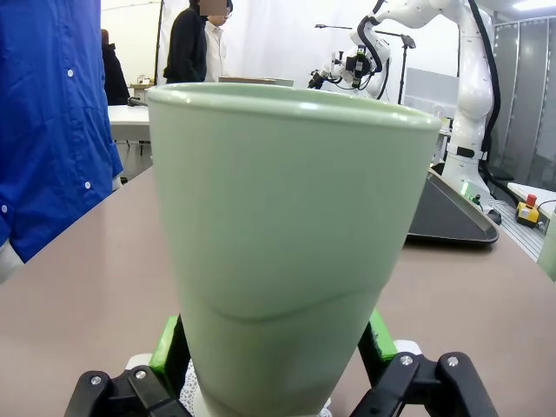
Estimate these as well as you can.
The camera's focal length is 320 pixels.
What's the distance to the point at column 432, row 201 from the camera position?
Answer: The depth is 449 mm.
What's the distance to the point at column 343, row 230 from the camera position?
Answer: The depth is 65 mm.
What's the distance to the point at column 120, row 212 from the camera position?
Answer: The depth is 323 mm.
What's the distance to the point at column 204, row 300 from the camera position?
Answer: The depth is 79 mm.
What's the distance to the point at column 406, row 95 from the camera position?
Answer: The depth is 2208 mm.
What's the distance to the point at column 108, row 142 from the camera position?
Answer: The depth is 623 mm.
